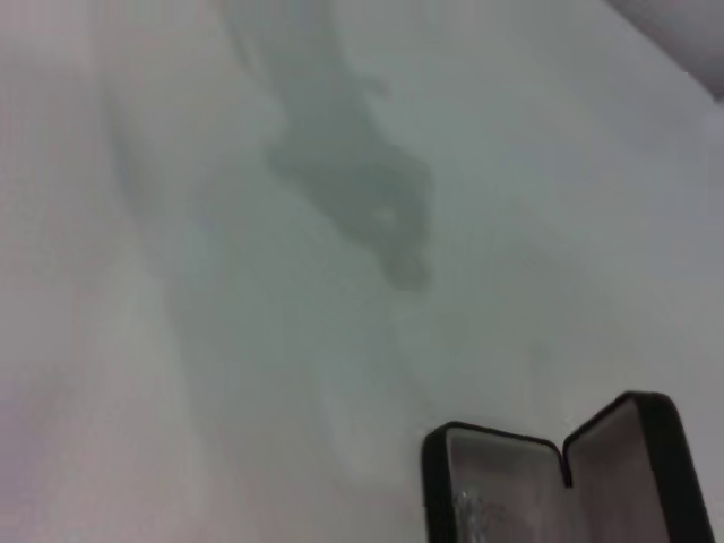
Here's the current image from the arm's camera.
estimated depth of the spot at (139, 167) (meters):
0.25
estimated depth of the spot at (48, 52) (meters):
0.25
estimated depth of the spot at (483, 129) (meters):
0.40
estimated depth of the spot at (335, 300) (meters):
0.27
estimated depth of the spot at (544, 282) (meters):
0.36
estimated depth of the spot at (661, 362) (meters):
0.40
